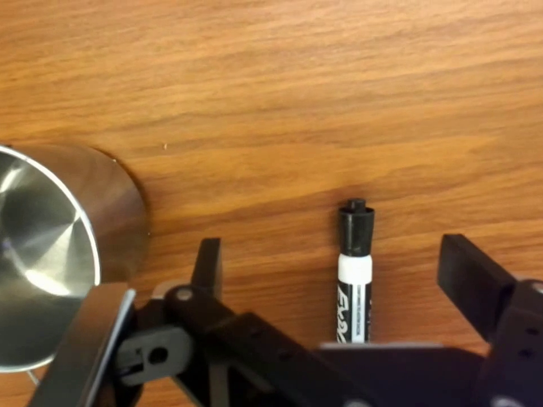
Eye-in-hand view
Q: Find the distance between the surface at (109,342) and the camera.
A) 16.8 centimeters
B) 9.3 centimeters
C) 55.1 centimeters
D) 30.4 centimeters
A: B
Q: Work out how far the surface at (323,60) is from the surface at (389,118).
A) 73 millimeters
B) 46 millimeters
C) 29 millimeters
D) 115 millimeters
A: B
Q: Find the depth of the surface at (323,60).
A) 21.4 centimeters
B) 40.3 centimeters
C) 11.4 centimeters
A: A
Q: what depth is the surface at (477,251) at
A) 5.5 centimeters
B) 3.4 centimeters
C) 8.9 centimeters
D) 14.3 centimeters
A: D
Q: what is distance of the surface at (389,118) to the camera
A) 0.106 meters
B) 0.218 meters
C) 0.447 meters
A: B
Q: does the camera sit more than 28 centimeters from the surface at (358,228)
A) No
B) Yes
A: A
